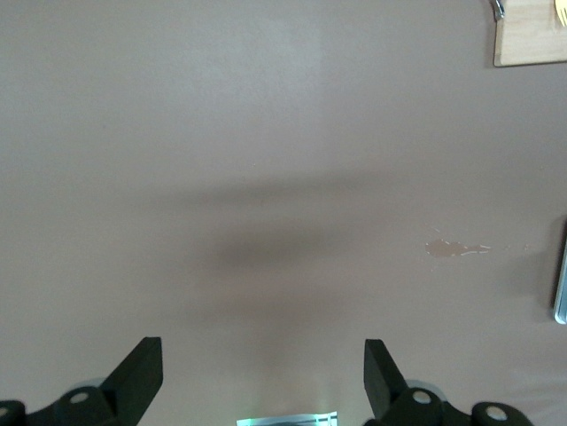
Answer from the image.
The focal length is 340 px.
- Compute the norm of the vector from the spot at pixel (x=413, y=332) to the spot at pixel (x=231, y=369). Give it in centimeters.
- 34 centimeters.
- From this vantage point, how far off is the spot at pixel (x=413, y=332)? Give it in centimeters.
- 62 centimeters.
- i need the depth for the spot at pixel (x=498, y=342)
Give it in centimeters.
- 64 centimeters.
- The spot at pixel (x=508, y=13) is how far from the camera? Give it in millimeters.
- 477 millimeters.
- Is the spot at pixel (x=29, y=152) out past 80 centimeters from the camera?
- No.
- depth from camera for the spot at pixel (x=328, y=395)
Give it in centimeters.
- 65 centimeters.
